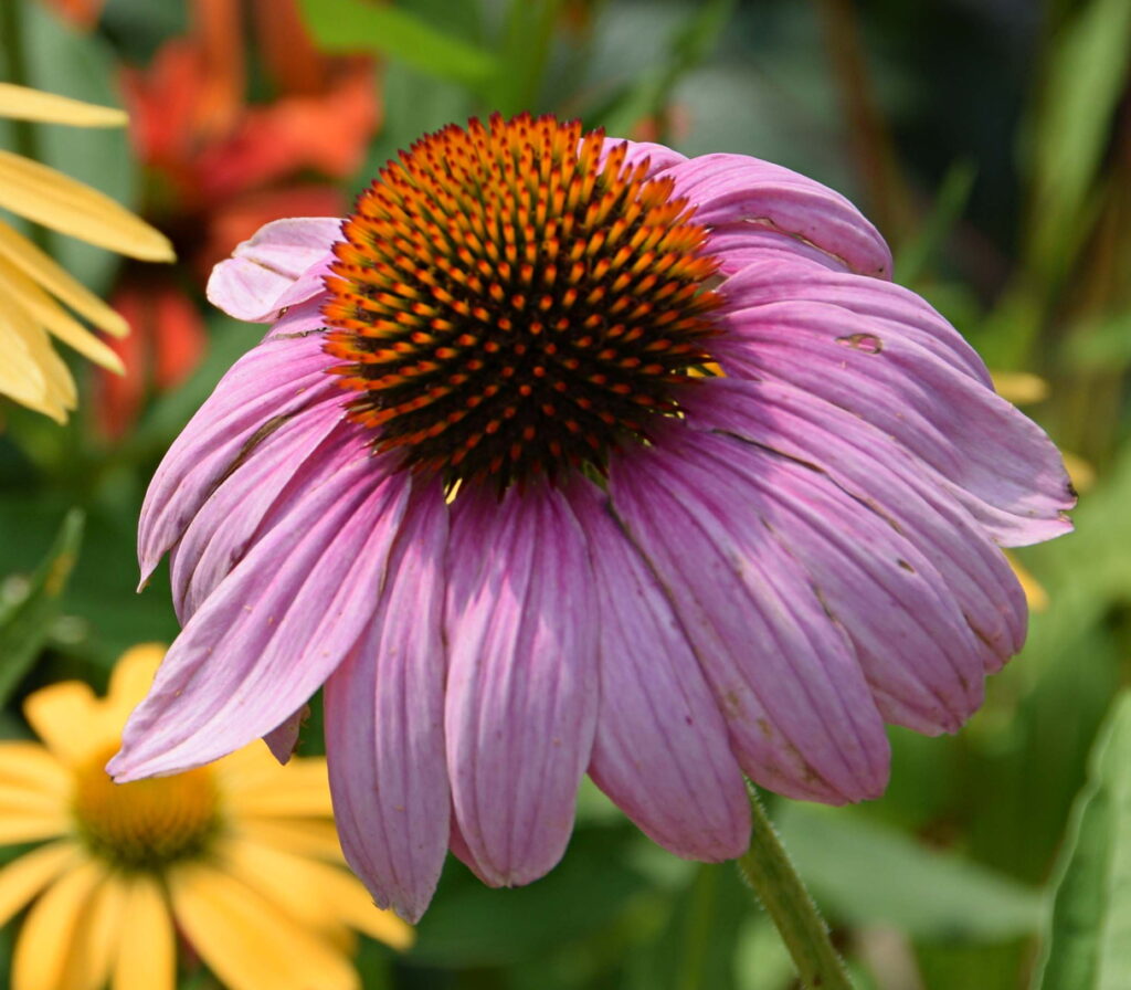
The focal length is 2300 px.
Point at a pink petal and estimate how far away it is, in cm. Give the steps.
Pixel: (397, 725)
Endpoints: (383, 905), (414, 498)
Size in pixels = √((414 - 383)² + (905 - 498)²) = 408 px
Real size ≈ 3.4 cm
Distance from the camera = focal length · real size / size in pixels = 2300 · 3.4 / 408 = 19.2 cm
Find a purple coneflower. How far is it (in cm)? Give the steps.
Pixel: (585, 503)
Endpoints: (145, 557), (1054, 449)
Size in pixels = √((1054 - 145)² + (557 - 449)²) = 915 px
Real size ≈ 7.9 cm
Distance from the camera = focal length · real size / size in pixels = 2300 · 7.9 / 915 = 19.9 cm
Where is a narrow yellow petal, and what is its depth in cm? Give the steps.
Pixel: (296, 836)
Endpoints: (240, 823), (340, 845)
Size in pixels = √((340 - 240)² + (845 - 823)²) = 102 px
Real size ≈ 1.3 cm
Distance from the camera = focal length · real size / size in pixels = 2300 · 1.3 / 102 = 29.3 cm
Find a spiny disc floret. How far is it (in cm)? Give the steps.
Pixel: (517, 302)
Endpoints: (330, 354), (700, 248)
Size in pixels = √((700 - 330)² + (354 - 248)²) = 385 px
Real size ≈ 3.5 cm
Distance from the camera = focal length · real size / size in pixels = 2300 · 3.5 / 385 = 20.9 cm
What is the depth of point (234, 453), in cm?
21.2
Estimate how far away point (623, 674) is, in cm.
18.7
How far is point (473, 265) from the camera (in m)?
0.214
